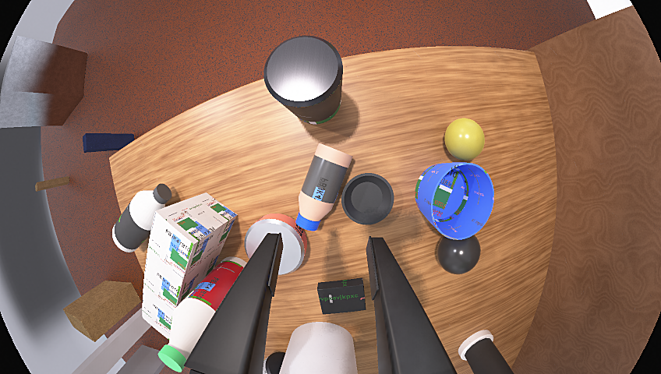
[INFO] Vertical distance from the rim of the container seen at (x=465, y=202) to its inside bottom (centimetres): 6.5
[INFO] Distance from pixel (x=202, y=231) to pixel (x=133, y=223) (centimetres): 16.8
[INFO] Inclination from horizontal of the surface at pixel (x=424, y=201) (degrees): 86
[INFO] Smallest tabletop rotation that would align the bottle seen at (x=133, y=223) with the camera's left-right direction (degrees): 32
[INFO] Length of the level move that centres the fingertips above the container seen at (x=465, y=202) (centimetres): 15.7
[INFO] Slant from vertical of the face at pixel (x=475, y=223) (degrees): 3
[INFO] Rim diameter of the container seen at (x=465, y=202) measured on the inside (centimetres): 8.9
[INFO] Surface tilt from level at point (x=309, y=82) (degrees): 0
